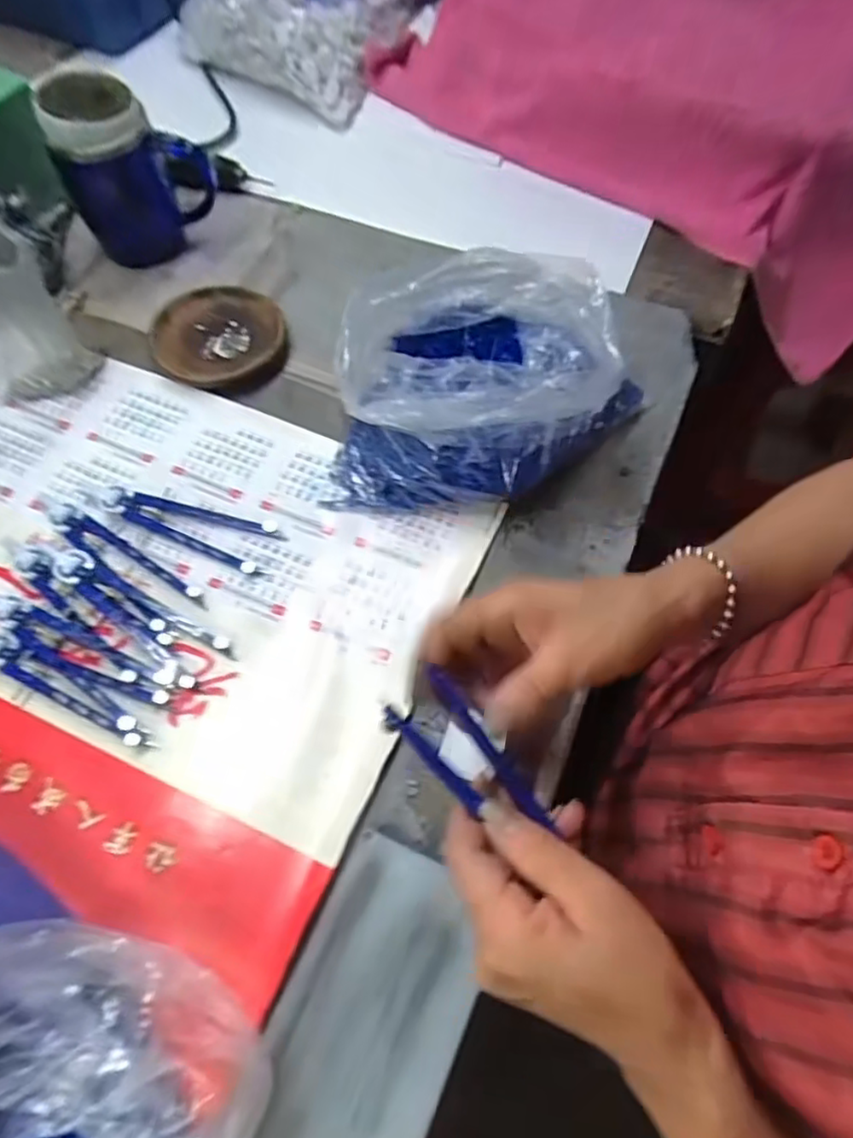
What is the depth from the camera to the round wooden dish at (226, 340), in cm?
56.2
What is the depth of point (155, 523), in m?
0.481
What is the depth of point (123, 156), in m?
0.521
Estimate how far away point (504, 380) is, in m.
0.438
